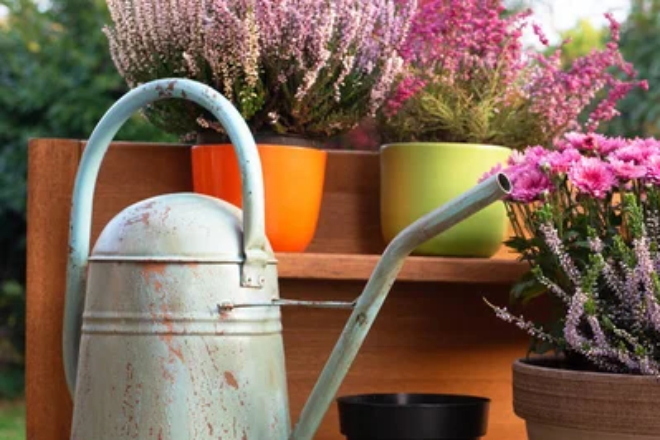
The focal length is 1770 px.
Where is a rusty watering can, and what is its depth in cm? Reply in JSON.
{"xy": [192, 364], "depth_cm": 141.1}
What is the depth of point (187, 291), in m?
1.41
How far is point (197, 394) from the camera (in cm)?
141.2
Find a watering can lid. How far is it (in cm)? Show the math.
Location: (176, 232)
Opposite edges: (100, 235), (267, 242)
Size in the image = sqrt((267 - 100)**2 + (242 - 235)**2) = 167 px
Real size ~ 13.5 cm
Depth = focal length * real size / size in the image = 1770 * 13.5 / 167 = 143.1 cm
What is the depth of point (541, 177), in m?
1.51
